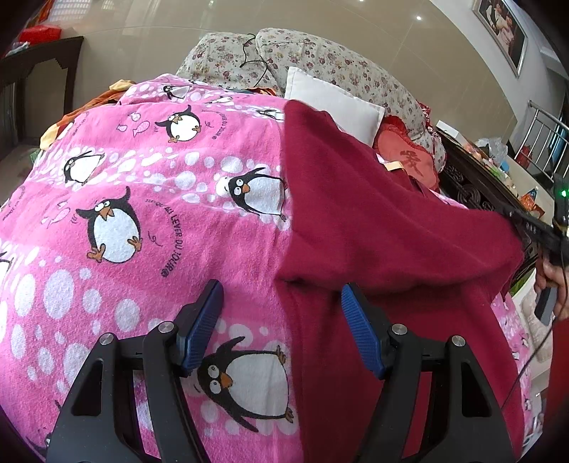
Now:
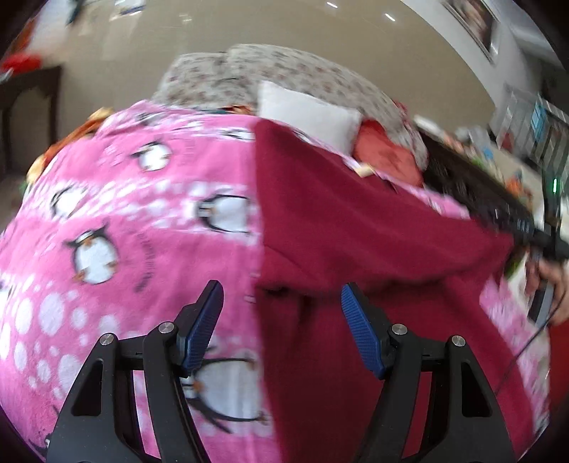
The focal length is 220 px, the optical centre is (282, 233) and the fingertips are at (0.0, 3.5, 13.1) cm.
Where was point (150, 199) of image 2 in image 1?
[178, 171]
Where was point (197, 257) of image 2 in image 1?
[229, 239]
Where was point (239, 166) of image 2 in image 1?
[275, 146]
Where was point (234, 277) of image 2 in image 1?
[266, 263]
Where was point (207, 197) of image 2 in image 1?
[240, 174]
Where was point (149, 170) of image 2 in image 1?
[178, 140]
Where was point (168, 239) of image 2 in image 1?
[197, 216]
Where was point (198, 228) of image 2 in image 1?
[230, 206]
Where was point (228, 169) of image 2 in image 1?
[264, 147]
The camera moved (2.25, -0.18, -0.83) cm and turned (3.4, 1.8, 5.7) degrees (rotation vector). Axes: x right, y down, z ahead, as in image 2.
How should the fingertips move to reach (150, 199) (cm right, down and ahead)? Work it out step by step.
Same point in image 1: (178, 171)
Lens distortion: too large to triangulate
Depth by eye ≈ 16.8 cm
Right of the camera ≈ -11.6 cm
Down from the camera ≈ -3.0 cm
From the fingertips = (right, down, depth) − fingertips = (-11.6, -3.0, 16.8) − (0.0, 3.5, 13.1) = (-11.6, -6.5, 3.7) cm
Between the fingers? no
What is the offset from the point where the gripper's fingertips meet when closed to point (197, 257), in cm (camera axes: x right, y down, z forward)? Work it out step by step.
Same point in image 1: (229, 239)
Lens distortion: too large to triangulate
Depth by eye ≈ 14.8 cm
Right of the camera ≈ -6.0 cm
Down from the camera ≈ 1.7 cm
From the fingertips = (right, down, depth) − fingertips = (-6.0, 1.7, 14.8) − (0.0, 3.5, 13.1) = (-6.0, -1.8, 1.7) cm
Between the fingers? no
